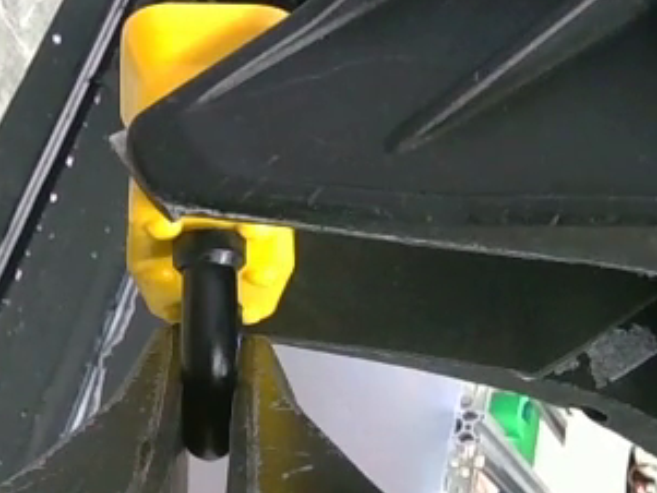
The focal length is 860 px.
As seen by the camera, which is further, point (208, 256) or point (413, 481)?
point (413, 481)

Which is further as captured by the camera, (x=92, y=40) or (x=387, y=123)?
(x=92, y=40)

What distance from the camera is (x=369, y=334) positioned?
0.493 ft

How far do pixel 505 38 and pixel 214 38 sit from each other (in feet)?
0.14

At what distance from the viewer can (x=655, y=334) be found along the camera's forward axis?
15.5 cm

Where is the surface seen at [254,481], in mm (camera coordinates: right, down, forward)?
(-7, 23, 83)

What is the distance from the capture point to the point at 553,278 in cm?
15.5

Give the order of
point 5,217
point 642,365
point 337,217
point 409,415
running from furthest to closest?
1. point 409,415
2. point 5,217
3. point 642,365
4. point 337,217

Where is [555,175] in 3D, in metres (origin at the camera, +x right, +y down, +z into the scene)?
(0.029, -0.009, 0.113)

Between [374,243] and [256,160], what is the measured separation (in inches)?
1.75

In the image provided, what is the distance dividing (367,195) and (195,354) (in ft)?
0.11

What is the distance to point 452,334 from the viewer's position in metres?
0.15

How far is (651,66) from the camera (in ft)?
0.39

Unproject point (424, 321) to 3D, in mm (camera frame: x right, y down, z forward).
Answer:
(17, 13, 152)

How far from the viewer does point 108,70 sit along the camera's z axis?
16.77 inches

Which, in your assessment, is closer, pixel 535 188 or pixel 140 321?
pixel 535 188

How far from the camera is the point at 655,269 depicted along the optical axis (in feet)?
0.35

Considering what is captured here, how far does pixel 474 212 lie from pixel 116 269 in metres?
0.34

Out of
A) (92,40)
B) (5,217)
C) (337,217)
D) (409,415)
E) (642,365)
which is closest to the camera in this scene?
(337,217)

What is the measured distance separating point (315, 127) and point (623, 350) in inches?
2.88

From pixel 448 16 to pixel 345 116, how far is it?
2.1 centimetres

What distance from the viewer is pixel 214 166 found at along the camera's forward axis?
116 millimetres

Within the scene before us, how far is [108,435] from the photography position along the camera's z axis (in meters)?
0.09
